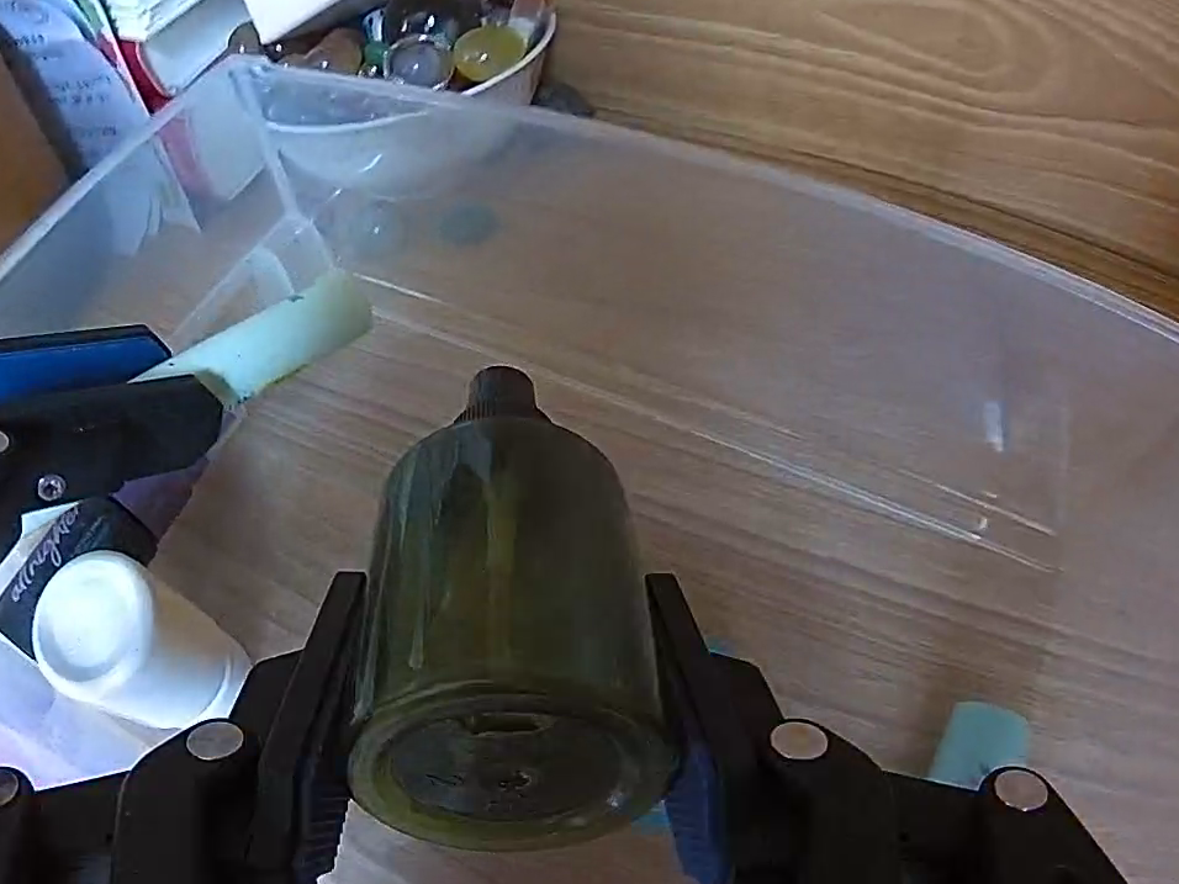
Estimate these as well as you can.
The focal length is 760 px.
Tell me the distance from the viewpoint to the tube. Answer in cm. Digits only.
14.9
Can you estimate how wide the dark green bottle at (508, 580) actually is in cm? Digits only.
3.5
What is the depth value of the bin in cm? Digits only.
13.4
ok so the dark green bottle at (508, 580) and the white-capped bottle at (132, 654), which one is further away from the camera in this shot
white-capped bottle
